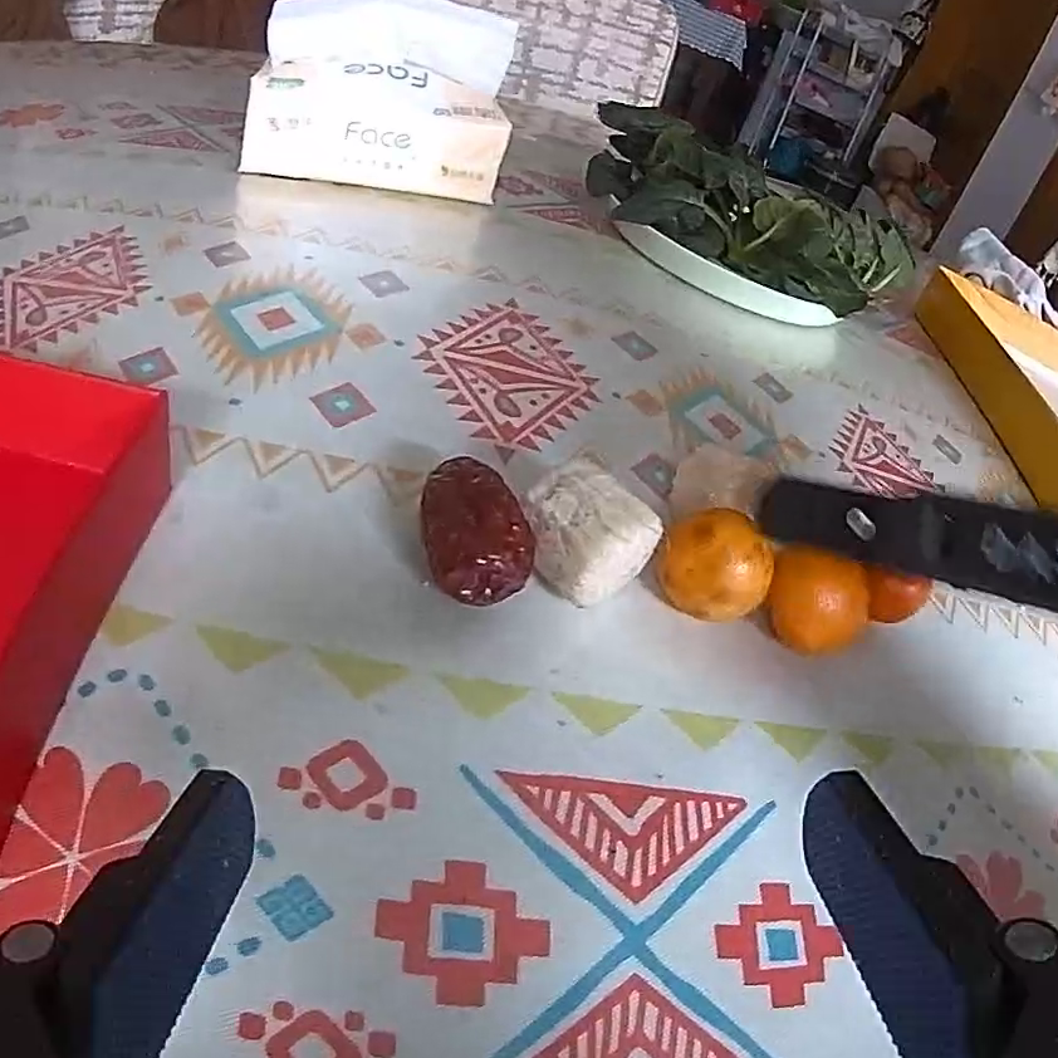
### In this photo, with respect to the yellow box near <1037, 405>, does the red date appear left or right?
left

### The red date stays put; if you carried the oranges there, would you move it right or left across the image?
left

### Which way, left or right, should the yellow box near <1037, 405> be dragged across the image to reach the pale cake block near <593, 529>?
left

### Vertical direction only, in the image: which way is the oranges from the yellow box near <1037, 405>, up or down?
down

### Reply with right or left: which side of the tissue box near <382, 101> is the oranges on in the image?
right

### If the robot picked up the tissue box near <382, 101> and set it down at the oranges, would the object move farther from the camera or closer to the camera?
closer

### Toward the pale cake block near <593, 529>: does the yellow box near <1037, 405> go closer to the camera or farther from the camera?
closer

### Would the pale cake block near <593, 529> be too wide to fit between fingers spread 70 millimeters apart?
no

